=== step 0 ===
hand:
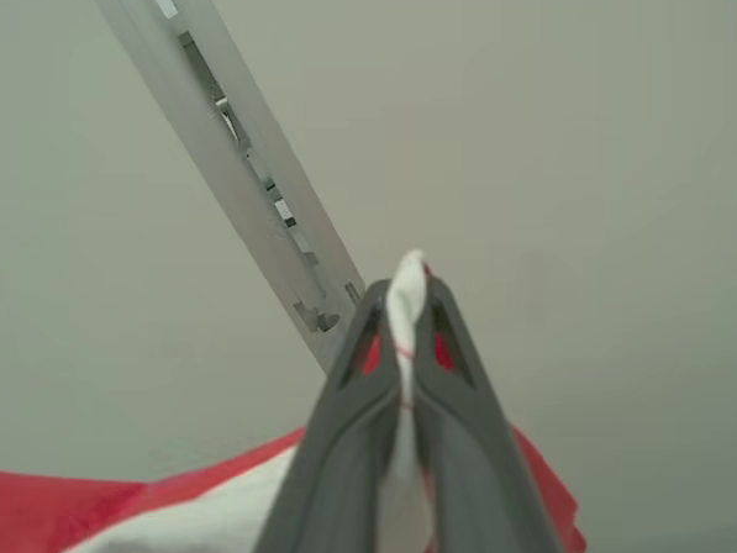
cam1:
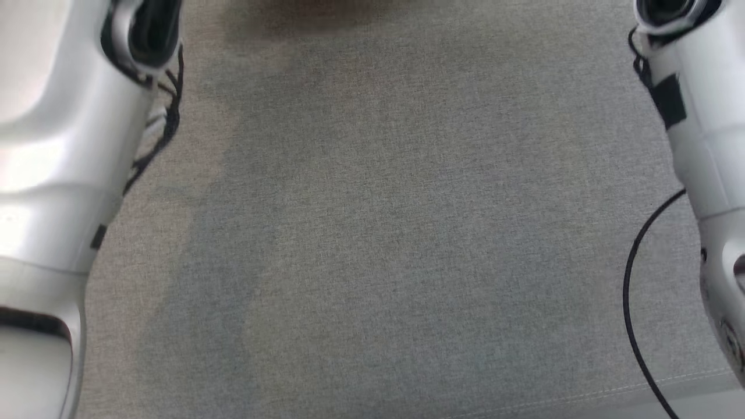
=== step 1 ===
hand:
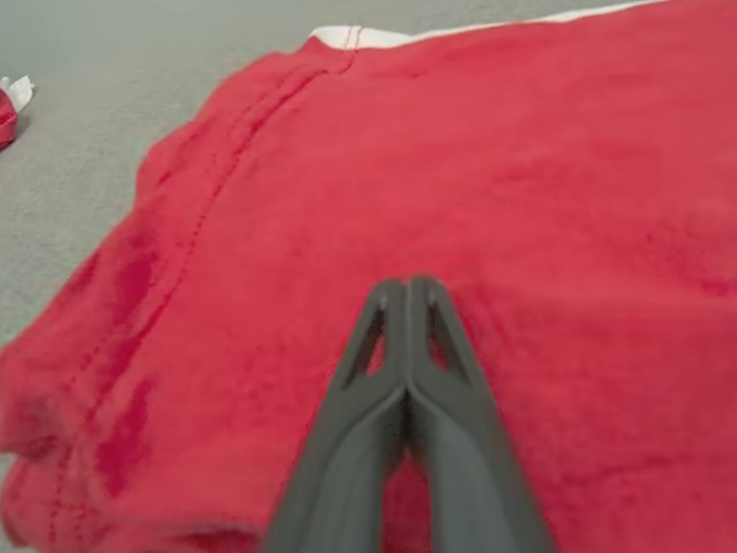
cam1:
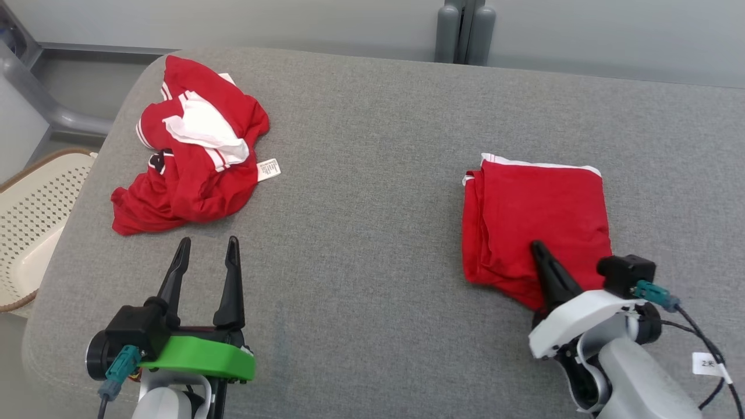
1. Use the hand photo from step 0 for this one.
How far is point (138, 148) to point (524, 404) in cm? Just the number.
40.9
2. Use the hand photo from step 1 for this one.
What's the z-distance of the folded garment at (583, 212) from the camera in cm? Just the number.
10.8
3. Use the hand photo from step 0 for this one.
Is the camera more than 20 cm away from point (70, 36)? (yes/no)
Yes.
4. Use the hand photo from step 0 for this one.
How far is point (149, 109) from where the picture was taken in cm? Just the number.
50.2
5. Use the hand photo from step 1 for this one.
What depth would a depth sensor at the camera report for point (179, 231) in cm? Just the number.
14.2
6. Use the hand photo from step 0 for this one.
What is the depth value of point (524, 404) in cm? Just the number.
56.1
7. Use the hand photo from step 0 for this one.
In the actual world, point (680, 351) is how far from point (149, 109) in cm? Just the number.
48.5
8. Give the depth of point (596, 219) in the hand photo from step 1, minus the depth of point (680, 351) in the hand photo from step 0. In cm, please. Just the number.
-39.9
